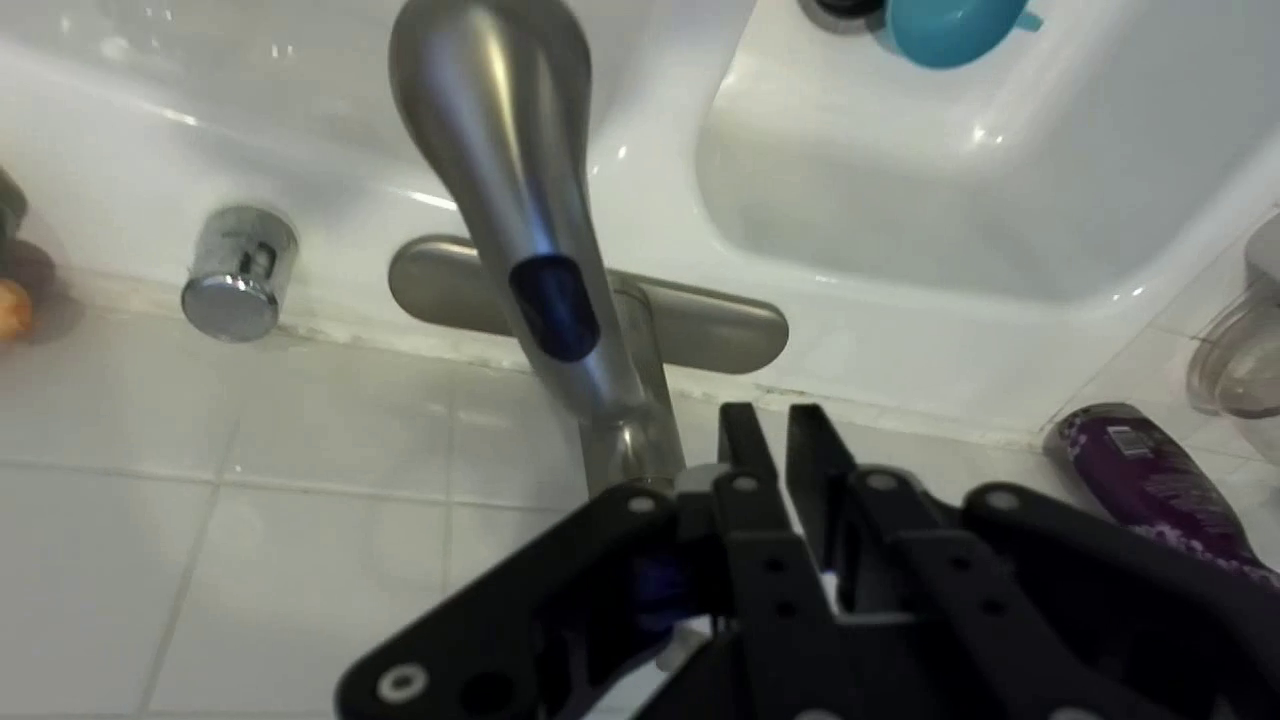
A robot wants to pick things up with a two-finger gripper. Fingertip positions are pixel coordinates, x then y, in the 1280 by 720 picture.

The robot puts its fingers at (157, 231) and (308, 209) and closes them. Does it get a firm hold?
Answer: No

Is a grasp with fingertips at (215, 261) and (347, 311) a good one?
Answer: No

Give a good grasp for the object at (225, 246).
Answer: [[171, 246], [309, 297]]

